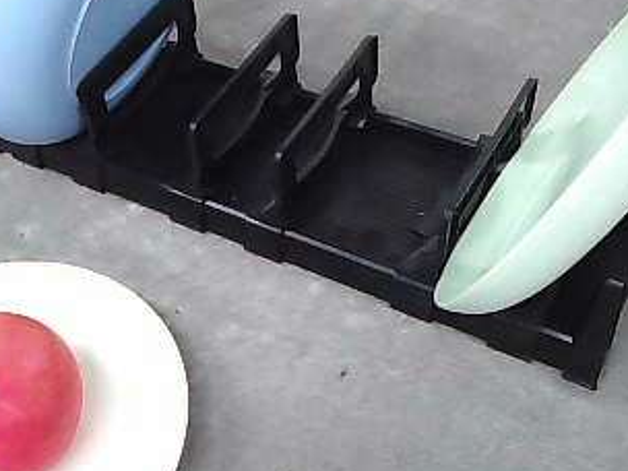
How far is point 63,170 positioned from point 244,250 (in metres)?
0.134

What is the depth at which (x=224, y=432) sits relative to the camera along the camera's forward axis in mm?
451

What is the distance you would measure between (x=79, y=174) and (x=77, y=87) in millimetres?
71

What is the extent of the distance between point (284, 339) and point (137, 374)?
7.8 cm

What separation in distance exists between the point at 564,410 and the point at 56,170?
33.3cm

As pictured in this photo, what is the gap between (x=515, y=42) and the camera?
2.063 feet

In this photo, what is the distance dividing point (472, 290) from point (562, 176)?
13.7cm

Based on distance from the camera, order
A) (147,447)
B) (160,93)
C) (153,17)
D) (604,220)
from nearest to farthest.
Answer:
(604,220) < (147,447) < (153,17) < (160,93)

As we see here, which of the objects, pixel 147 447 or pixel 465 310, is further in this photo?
pixel 147 447

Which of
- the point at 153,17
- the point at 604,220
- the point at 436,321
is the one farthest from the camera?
the point at 153,17

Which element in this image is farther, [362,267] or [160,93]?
[160,93]

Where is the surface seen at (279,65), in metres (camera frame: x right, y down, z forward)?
(-0.021, -0.102, 0.569)

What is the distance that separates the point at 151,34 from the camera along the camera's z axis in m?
0.556

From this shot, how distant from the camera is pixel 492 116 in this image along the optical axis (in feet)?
1.916

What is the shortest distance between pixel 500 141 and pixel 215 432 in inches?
8.13

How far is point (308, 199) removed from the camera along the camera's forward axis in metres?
0.539

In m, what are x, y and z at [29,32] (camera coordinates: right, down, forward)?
(-0.139, -0.100, 0.459)

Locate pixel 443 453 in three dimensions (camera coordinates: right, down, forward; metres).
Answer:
(0.060, 0.102, 0.435)

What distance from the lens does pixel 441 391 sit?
0.458 meters

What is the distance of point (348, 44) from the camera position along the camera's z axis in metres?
0.641

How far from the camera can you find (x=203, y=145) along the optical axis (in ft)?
1.672

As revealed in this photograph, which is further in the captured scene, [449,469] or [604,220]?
[449,469]

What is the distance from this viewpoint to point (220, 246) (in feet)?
1.741
